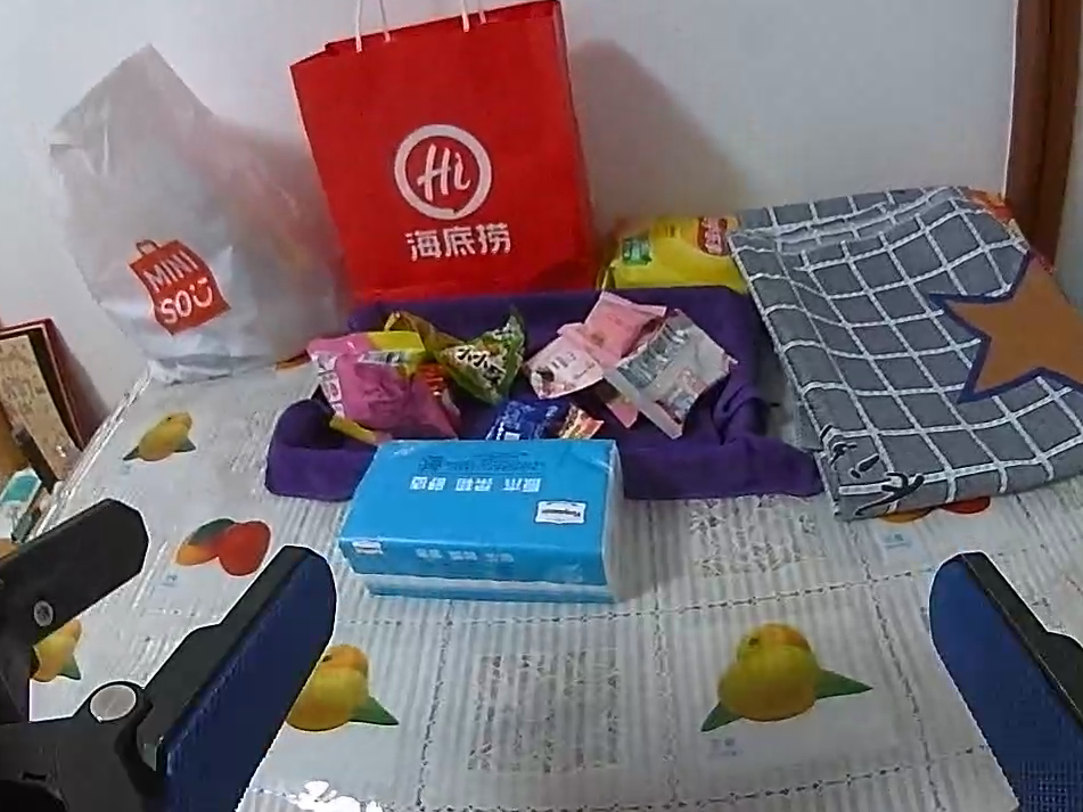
The wider of the white Miniso plastic bag at (205,253) and the blue tissue pack in real life is the white Miniso plastic bag.
To reach the red paper bag at (445,140), the white Miniso plastic bag at (205,253) would have to move horizontally in the image, toward the right.
In this shot, the vertical image direction of the blue tissue pack with respect to the red paper bag at (445,140) is down.
In this shot, the vertical image direction of the white Miniso plastic bag at (205,253) with respect to the blue tissue pack is up.
In terms of distance from the viewer, the blue tissue pack is, compared with the red paper bag at (445,140), closer.
